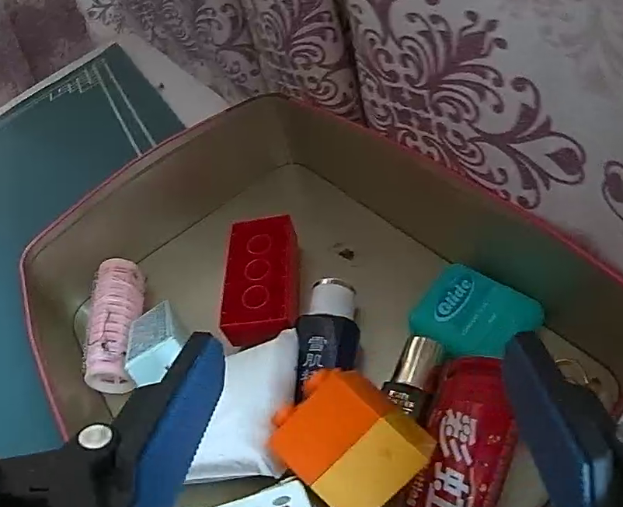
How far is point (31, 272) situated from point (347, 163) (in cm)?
18.1

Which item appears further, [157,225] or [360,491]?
[157,225]

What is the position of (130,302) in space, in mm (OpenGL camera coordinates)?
(-93, -26, -232)

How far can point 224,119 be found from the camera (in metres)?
0.267

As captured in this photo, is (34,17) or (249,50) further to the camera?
(34,17)

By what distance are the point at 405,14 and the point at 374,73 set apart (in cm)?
4.2

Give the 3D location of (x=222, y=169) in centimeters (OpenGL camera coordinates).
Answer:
(-5.5, 5.0, -28.5)

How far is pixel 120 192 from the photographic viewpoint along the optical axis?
25.1cm

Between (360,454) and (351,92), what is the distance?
0.572 ft

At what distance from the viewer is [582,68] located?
0.112 metres

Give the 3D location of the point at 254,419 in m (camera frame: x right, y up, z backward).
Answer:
(-0.021, -0.059, -0.162)

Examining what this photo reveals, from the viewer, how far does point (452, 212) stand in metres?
0.207

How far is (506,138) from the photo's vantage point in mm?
153

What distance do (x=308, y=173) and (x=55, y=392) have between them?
0.198 meters

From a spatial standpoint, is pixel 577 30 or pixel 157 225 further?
pixel 157 225

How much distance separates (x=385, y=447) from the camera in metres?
0.127

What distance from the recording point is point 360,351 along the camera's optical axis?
0.209m

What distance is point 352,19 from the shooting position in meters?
0.174

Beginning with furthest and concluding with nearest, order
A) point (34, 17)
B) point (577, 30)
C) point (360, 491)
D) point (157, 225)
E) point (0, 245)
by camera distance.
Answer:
point (34, 17)
point (0, 245)
point (157, 225)
point (360, 491)
point (577, 30)

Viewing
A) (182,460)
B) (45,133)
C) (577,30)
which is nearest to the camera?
(182,460)

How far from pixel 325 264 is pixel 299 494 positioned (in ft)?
0.440

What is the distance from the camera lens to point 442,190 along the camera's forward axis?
0.669ft

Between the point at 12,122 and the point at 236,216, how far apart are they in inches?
16.61
